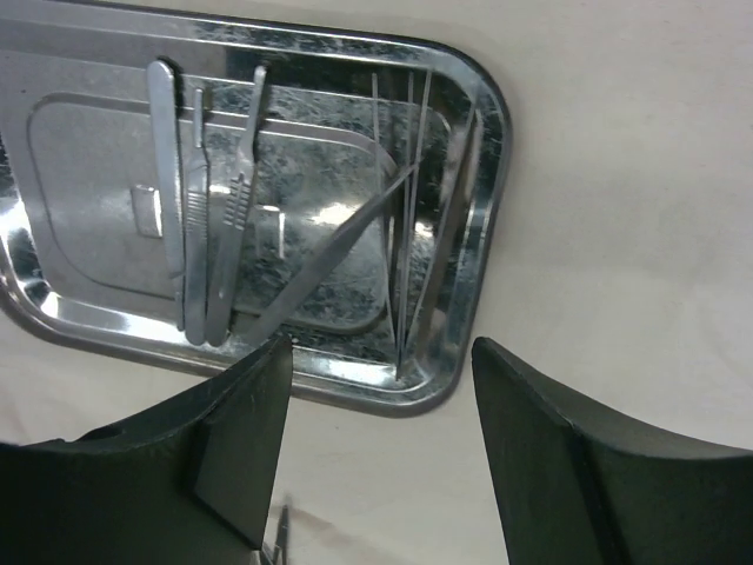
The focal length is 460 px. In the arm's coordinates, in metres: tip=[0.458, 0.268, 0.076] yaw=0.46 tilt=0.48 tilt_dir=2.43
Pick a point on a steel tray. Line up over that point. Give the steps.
Steel tray: at (85, 281)
Where the gripper would land: (409, 276)
Gap right in the picture ≈ -0.171 m
Gap up in the picture ≈ -0.018 m
Picture right, in the arm's axes = (cos(yaw), sin(yaw)) = (cos(0.46), sin(0.46)) = (0.896, 0.444)
Picture up, in the arm's axes = (-sin(yaw), cos(yaw)) = (-0.444, 0.896)
Move = gap right * picture right + gap up * picture up = -0.171 * (0.896, 0.444) + (-0.018) * (-0.444, 0.896) = (-0.145, -0.092) m
Target = tip + move = (0.458, 0.268) + (-0.145, -0.092) = (0.313, 0.176) m
Length of the move = sqrt((-0.145)^2 + (-0.092)^2) = 0.172 m
Lined up to begin with (within 0.02 m)? 0.172 >= 0.02, so no
